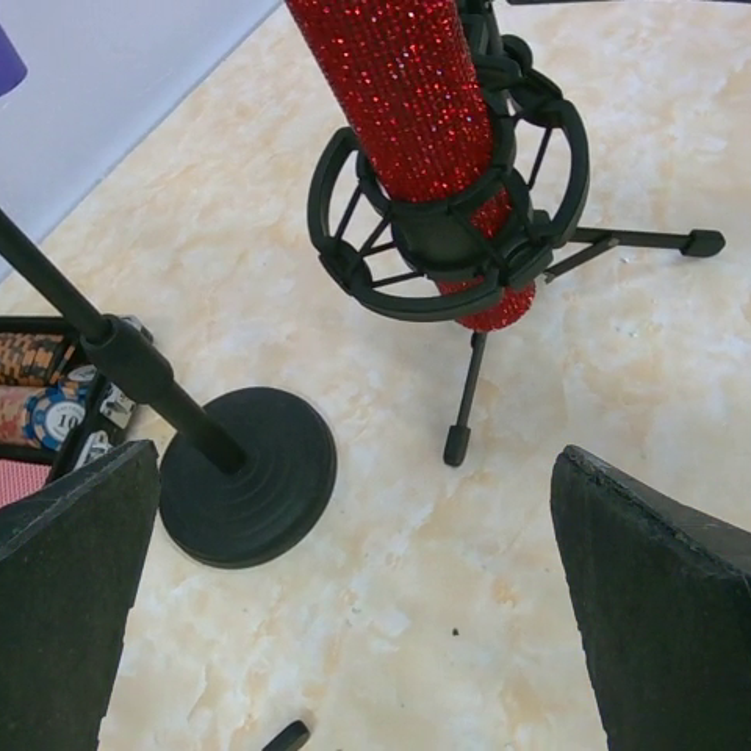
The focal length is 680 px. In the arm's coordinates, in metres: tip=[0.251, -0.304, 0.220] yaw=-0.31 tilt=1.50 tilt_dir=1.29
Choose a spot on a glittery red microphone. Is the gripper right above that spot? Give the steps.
Glittery red microphone: at (388, 47)
Where the gripper would land: (492, 667)
Offset right in the image ~ 0.024 m, after correcting for the viewing angle (in raw pixels, the point is left of the landing spot)
Offset up in the image ~ 0.090 m
Image right, in the arm's axes = (cos(yaw), sin(yaw)) = (cos(-0.31), sin(-0.31)) = (0.952, -0.305)
Image up, in the arm's axes = (-sin(yaw), cos(yaw)) = (0.305, 0.952)
Move = offset right * image right + offset up * image up = 0.024 * (0.952, -0.305) + 0.090 * (0.305, 0.952) = (0.050, 0.078) m
Target = tip + move = (0.251, -0.304) + (0.050, 0.078) = (0.301, -0.226) m
Length of the move = sqrt(0.050**2 + 0.078**2) = 0.093 m
Lined up (within 0.02 m)? 0.093 >= 0.02, so no
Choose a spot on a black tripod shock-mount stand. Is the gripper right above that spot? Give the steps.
Black tripod shock-mount stand: at (504, 258)
Where the gripper would land: (492, 667)
Offset right in the image ~ 0.040 m
Offset up in the image ~ 0.081 m
Image right, in the arm's axes = (cos(yaw), sin(yaw)) = (cos(-0.31), sin(-0.31)) = (0.952, -0.305)
Image up, in the arm's axes = (-sin(yaw), cos(yaw)) = (0.305, 0.952)
Move = offset right * image right + offset up * image up = 0.040 * (0.952, -0.305) + 0.081 * (0.305, 0.952) = (0.063, 0.065) m
Target = tip + move = (0.251, -0.304) + (0.063, 0.065) = (0.314, -0.239) m
Length of the move = sqrt(0.063**2 + 0.065**2) = 0.091 m
Lined up (within 0.02 m)? 0.091 >= 0.02, so no
